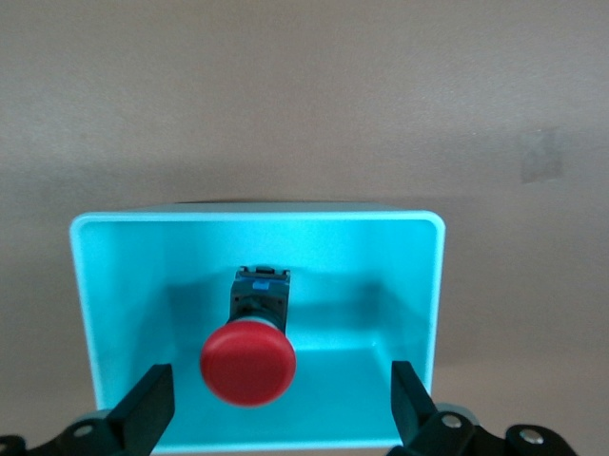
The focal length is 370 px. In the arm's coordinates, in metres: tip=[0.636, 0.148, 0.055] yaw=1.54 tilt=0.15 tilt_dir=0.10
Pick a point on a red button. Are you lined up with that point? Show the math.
Red button: pixel (247, 359)
Going straight down, the gripper lands at: (284, 371)
Gap right in the image: about -0.014 m
Gap up in the image: about 0.014 m
Image right, in the arm's axes = (cos(yaw), sin(yaw)) = (cos(1.54), sin(1.54)) = (0.031, 1.000)
Image up, in the arm's axes = (-sin(yaw), cos(yaw)) = (-1.000, 0.031)
Move = gap right * image right + gap up * image up = -0.014 * (0.031, 1.000) + 0.014 * (-1.000, 0.031) = (-0.014, -0.014) m
New position = tip + move = (0.636, 0.148) + (-0.014, -0.014) = (0.622, 0.134) m
Distance to move = sqrt((-0.014)^2 + (-0.014)^2) = 0.01980 m
Lined up (within 0.02 m)? 0.01980 < 0.02, so yes
